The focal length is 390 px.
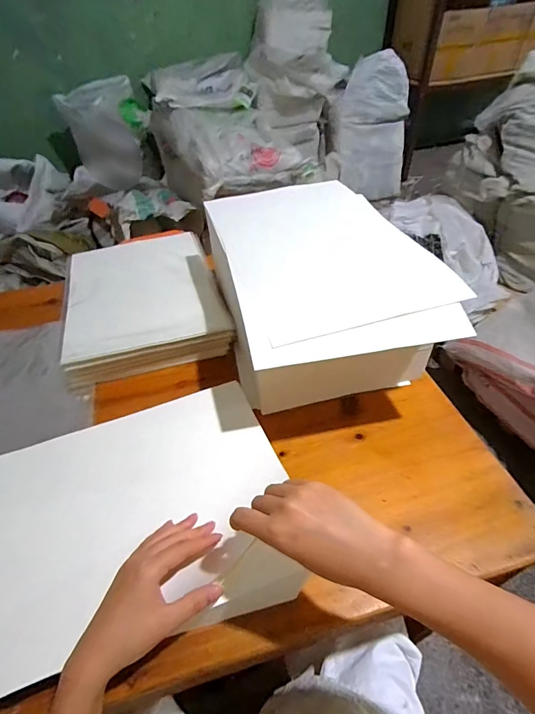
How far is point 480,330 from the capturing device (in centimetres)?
135.5

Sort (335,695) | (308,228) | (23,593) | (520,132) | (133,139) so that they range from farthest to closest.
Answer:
(133,139), (520,132), (308,228), (335,695), (23,593)

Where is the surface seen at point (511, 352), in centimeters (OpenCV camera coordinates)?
(75.1, -1.1, 123.8)

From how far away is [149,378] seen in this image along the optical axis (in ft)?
2.060

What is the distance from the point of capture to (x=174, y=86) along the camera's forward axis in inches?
68.81

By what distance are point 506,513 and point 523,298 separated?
122.5 cm

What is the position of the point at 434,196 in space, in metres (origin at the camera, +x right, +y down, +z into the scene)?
(0.769, -0.736, 1.876)

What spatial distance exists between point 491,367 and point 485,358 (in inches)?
1.59

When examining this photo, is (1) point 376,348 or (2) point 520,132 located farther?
(2) point 520,132

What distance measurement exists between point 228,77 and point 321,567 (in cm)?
225.2

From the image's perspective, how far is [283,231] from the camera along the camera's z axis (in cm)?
65.3

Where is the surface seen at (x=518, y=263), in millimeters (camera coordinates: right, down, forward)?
(1142, -421, 1852)

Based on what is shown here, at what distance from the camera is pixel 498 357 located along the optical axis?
4.050 ft

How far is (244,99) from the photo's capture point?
197.6 centimetres

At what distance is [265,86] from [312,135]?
33.2 centimetres

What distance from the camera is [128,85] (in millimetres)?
2149

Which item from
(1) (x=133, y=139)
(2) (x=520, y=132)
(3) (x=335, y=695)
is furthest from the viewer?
(1) (x=133, y=139)

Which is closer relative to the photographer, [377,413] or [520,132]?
[377,413]

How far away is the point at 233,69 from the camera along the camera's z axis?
77.28 inches

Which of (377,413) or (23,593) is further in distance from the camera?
(377,413)

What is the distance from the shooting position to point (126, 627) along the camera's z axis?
0.310m

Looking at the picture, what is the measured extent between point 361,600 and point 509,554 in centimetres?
17.9

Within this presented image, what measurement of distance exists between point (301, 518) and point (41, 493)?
0.335m
